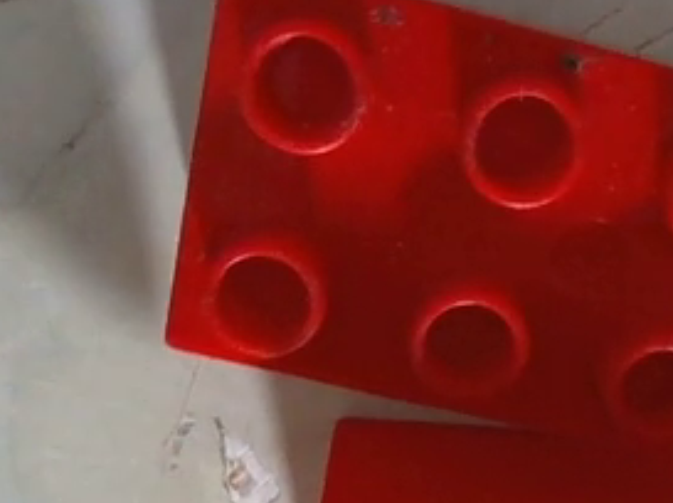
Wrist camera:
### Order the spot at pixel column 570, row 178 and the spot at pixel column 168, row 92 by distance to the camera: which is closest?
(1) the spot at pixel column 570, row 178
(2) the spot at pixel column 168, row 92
(1) the spot at pixel column 570, row 178

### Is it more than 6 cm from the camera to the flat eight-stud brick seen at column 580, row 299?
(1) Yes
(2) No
(1) Yes

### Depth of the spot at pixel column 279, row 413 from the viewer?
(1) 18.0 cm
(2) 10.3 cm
(2) 10.3 cm

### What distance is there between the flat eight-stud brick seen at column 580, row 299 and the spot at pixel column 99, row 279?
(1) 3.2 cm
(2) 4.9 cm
(2) 4.9 cm

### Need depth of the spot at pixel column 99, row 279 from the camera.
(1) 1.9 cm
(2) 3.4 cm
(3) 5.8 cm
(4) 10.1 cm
(4) 10.1 cm

